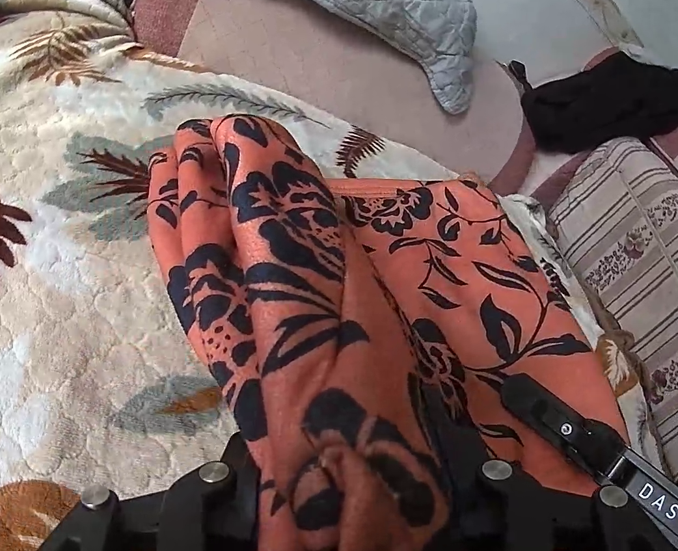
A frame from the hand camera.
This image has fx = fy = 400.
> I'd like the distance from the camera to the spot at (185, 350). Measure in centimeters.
21.2 cm.
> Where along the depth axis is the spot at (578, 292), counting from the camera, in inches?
25.8 in.
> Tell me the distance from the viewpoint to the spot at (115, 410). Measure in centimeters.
16.8 cm.
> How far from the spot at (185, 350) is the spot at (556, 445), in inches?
7.9 in.
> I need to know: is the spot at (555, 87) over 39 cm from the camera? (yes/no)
Yes.
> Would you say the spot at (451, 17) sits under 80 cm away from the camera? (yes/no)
Yes.
